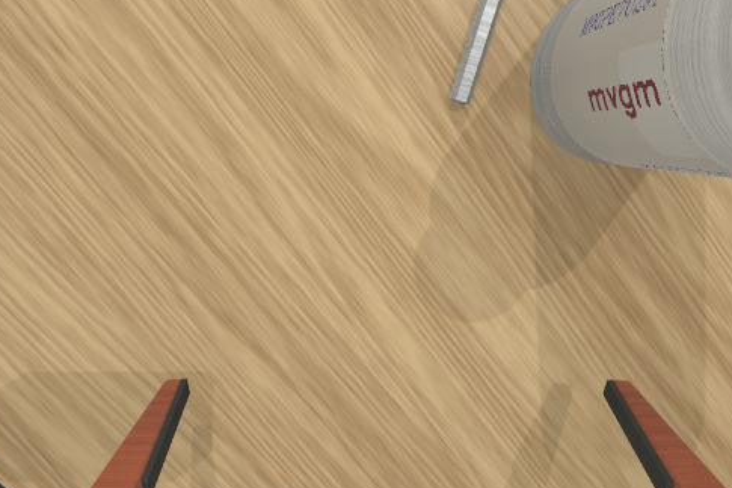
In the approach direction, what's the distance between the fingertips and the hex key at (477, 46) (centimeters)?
3.7cm or so.

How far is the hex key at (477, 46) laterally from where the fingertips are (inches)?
Maybe 0.8in right.

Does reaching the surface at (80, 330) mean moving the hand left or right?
Hmm, left.

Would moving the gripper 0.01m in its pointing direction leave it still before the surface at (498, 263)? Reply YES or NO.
YES

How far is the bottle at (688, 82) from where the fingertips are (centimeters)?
My estimate: 9.5cm.

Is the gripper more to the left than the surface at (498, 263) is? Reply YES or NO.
YES

